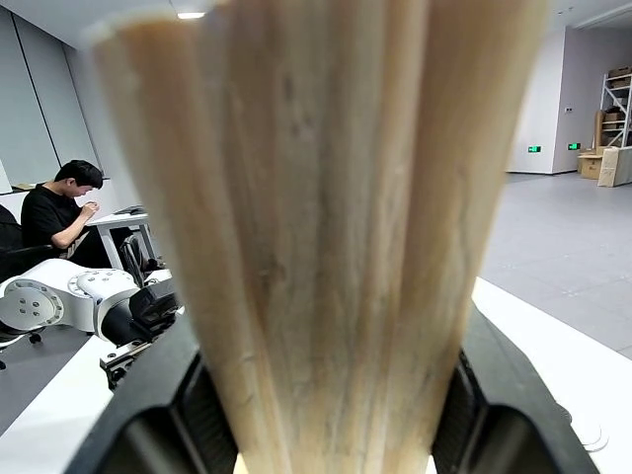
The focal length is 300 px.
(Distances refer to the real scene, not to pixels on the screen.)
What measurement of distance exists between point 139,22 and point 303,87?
2.1cm

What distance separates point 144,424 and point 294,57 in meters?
0.062

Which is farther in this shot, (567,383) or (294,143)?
(567,383)

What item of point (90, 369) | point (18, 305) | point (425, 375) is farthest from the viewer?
point (90, 369)

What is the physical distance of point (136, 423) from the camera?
5.1 centimetres

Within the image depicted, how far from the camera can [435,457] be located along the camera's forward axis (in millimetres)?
69

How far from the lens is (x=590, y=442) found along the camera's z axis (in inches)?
9.79

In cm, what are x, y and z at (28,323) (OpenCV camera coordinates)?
(-31.9, 7.6, 31.7)

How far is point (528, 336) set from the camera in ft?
1.289

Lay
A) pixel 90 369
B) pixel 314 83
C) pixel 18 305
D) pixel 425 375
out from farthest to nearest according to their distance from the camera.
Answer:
1. pixel 90 369
2. pixel 18 305
3. pixel 425 375
4. pixel 314 83

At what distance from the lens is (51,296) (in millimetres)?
311

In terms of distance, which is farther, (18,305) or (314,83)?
(18,305)

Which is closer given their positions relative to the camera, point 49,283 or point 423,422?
point 423,422

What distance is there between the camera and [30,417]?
34.9cm

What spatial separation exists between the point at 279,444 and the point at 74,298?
349mm

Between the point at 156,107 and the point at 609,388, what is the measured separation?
43.0cm

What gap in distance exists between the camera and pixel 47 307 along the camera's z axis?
31.4 cm

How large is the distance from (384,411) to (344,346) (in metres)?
0.019

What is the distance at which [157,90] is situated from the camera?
0.125 feet

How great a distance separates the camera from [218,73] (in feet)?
0.123

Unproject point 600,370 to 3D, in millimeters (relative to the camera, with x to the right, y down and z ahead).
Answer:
(293, 128, 321)

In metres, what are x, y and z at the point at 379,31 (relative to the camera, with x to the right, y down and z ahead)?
(0.006, -0.026, 0.036)

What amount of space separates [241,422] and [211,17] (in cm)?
7.0
